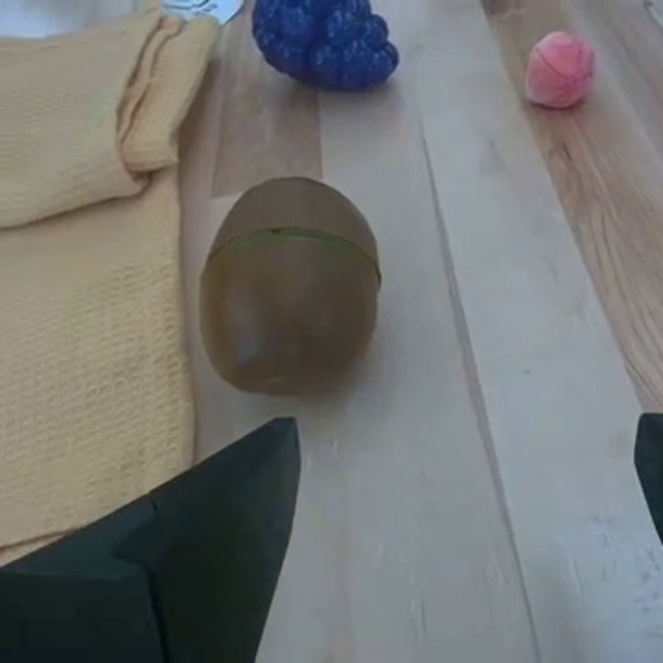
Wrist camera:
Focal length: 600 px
**Question:** What gripper opening do I need for the brown kiwi at pixel (288, 279)? A rough figure will do.
**Answer:** The brown kiwi at pixel (288, 279): about 0.05 m.

**Question:** So how far away from us is the small pink fruit at pixel (560, 69) in this picture? A rough figure will do.
**Answer:** It's about 0.24 m away.

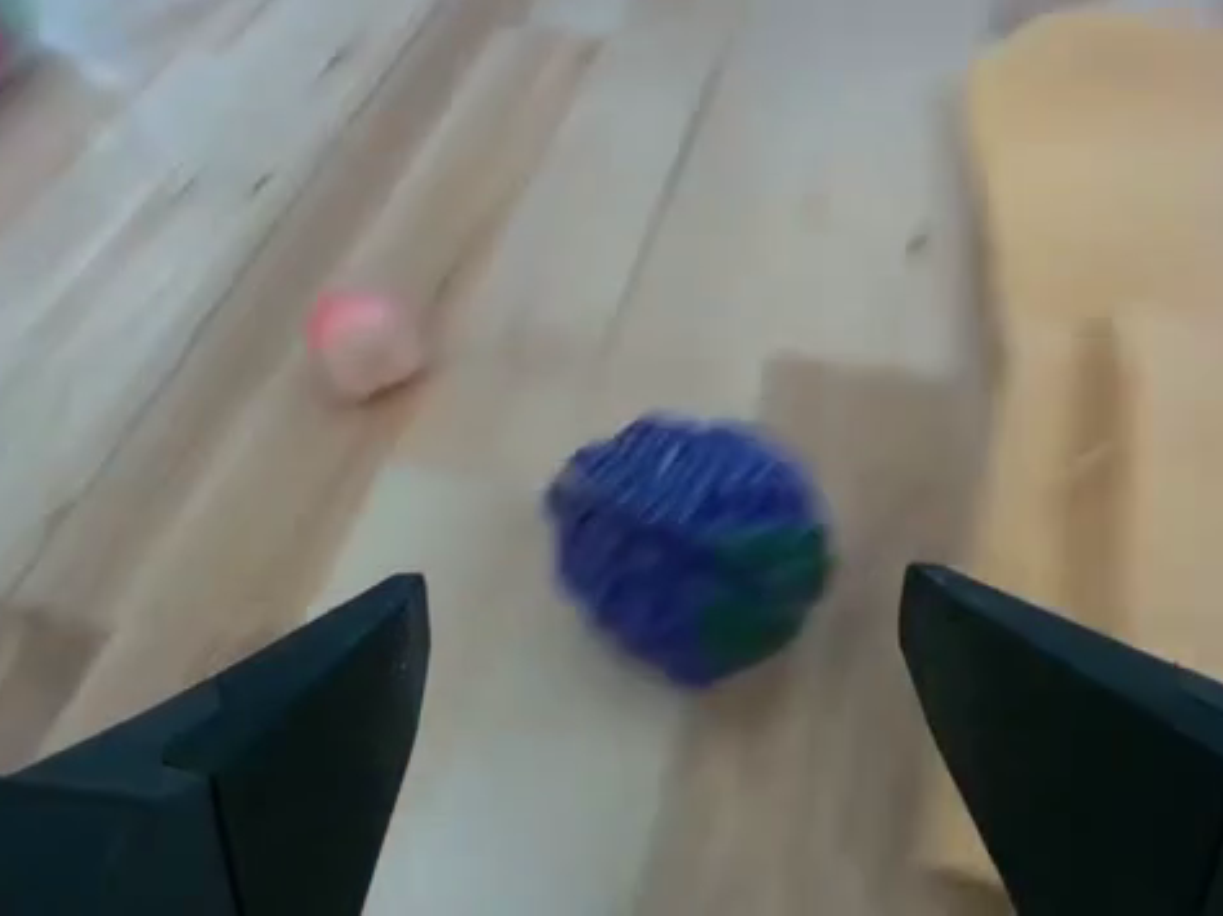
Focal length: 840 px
**Question:** What gripper opening do I need for the grape at pixel (690, 548)? A rough figure will do.
**Answer:** The grape at pixel (690, 548): about 0.05 m.

**Question:** So how far away from us is the grape at pixel (690, 548) in this picture? A rough figure will do.
**Answer:** It's about 0.14 m away.

